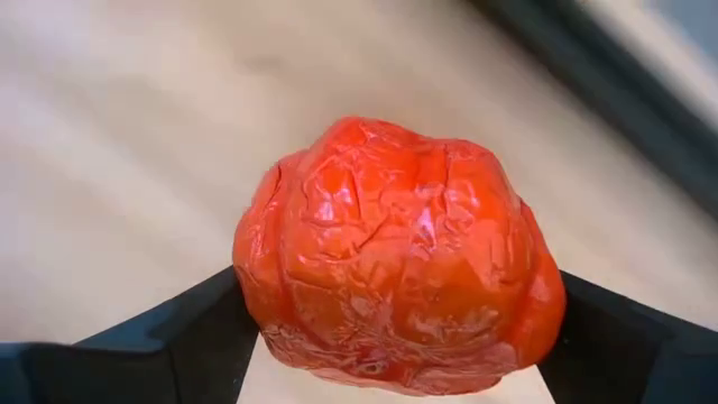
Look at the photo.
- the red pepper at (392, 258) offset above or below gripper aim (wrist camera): Up by 0.9 inches.
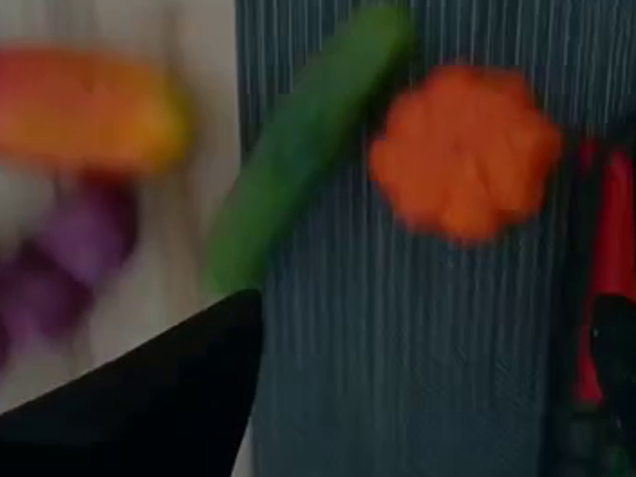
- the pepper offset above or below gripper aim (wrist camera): Up by 0.1 inches.
